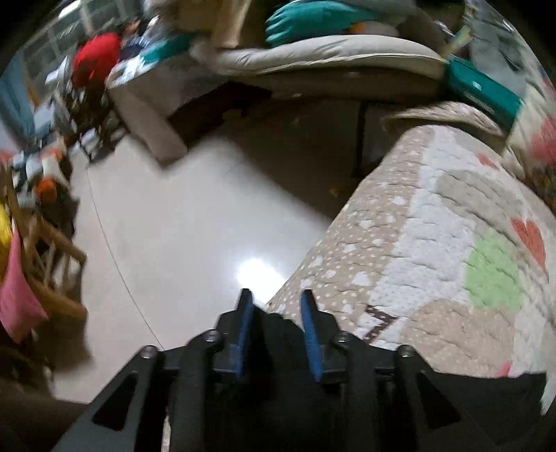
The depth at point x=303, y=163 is 712 mm.
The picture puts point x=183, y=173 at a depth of 777 mm.
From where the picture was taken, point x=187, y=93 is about 693 mm away.
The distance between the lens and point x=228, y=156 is 787 mm.
